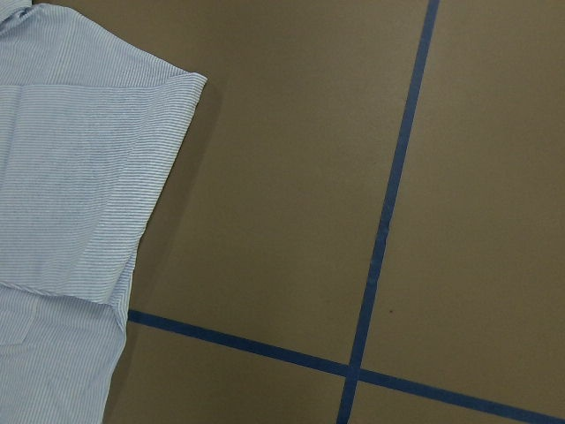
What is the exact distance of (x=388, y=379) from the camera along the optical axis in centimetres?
34.1

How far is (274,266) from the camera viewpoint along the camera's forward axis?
0.359 metres

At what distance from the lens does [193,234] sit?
366 mm

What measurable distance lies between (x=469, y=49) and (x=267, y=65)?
19.4 centimetres

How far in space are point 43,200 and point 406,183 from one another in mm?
330

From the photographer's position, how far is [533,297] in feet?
1.150

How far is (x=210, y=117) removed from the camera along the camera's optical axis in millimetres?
386

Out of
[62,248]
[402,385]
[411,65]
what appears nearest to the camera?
[402,385]

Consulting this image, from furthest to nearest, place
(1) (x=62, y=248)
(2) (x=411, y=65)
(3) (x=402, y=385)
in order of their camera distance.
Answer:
(2) (x=411, y=65) > (1) (x=62, y=248) > (3) (x=402, y=385)

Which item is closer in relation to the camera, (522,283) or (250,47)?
(522,283)

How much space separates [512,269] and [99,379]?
365mm

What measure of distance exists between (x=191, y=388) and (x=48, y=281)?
0.155 m

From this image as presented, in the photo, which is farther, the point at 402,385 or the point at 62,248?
the point at 62,248

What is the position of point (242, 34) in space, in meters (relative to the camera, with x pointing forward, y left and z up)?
(0.400, 0.040, 0.173)

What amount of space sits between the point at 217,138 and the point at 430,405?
0.297 meters

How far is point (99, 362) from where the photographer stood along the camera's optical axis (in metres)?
0.344

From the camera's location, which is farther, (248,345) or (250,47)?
(250,47)

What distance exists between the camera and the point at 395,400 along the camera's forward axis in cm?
33.8

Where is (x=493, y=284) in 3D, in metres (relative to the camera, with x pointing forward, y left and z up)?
(0.353, -0.181, -0.064)

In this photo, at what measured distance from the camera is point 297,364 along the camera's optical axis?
344 mm

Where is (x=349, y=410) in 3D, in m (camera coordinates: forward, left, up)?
(0.337, -0.054, -0.165)

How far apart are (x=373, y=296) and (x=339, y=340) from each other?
48 millimetres

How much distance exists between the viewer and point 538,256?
1.170 ft
